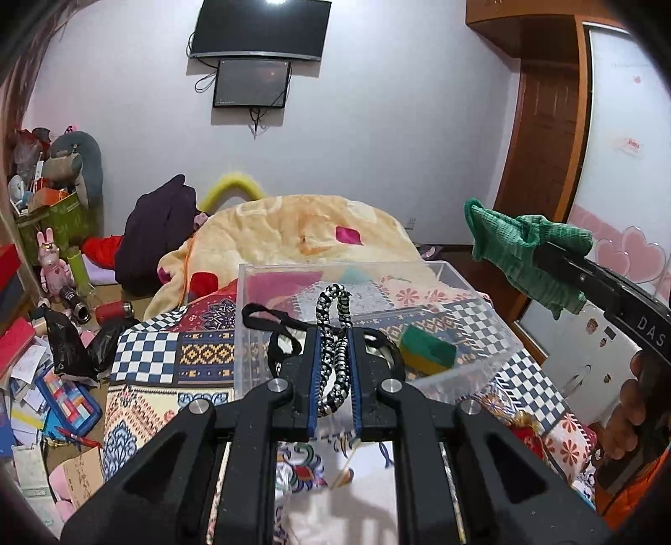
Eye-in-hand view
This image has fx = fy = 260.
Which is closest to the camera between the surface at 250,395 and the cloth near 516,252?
the surface at 250,395
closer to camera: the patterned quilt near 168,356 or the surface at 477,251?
the surface at 477,251
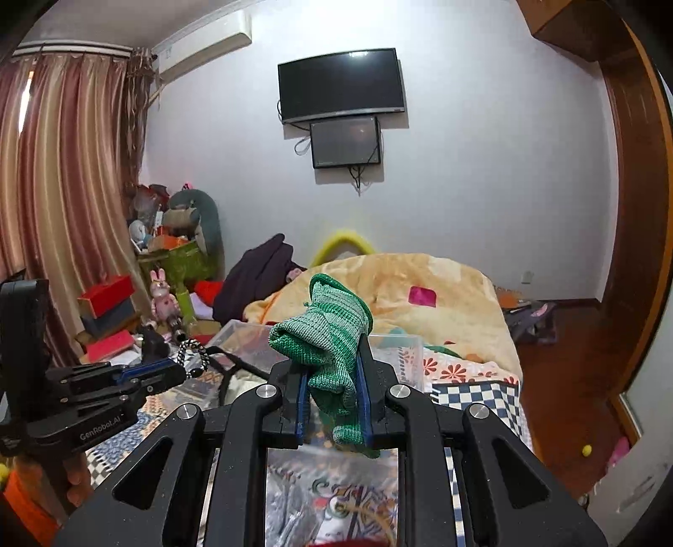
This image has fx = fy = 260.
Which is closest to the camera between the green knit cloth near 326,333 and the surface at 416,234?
the green knit cloth near 326,333
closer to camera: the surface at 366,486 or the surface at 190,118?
the surface at 366,486
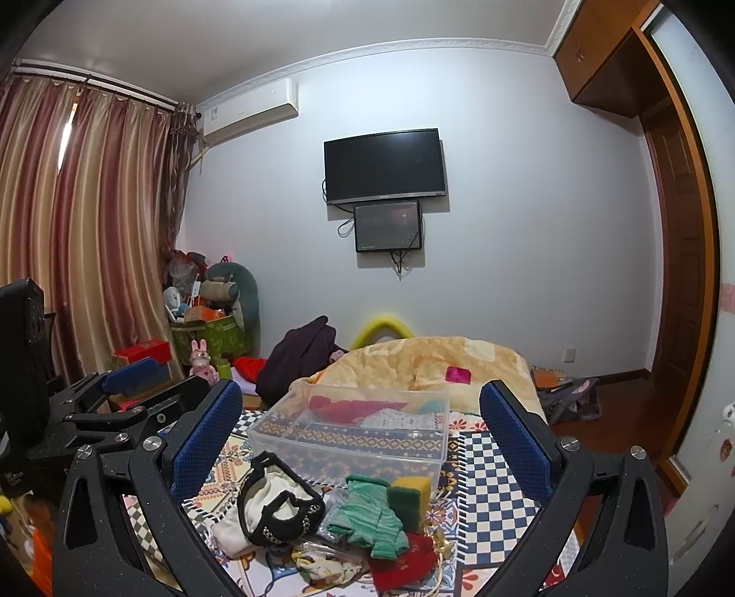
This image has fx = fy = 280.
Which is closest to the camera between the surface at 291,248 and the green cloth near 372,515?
the green cloth near 372,515
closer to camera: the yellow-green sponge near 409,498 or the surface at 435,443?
the yellow-green sponge near 409,498
